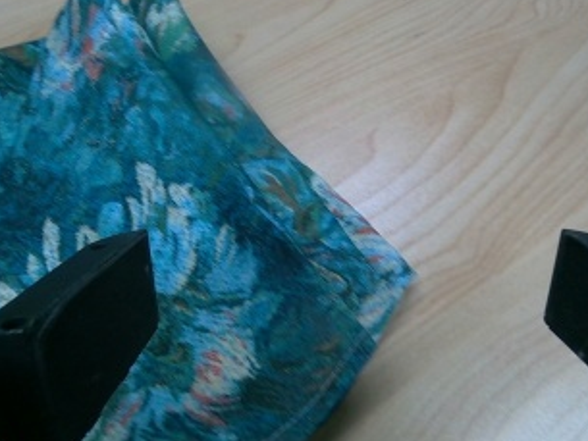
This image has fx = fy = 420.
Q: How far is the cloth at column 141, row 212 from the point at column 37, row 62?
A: About 0.082 metres, straight-line.
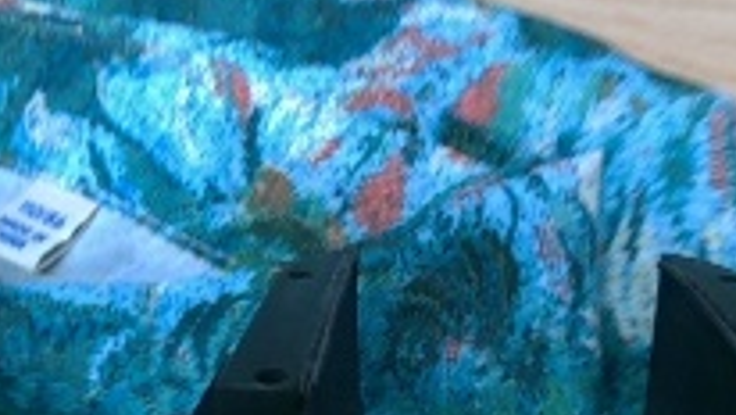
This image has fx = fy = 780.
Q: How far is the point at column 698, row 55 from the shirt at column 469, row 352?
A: About 0.089 metres, straight-line.
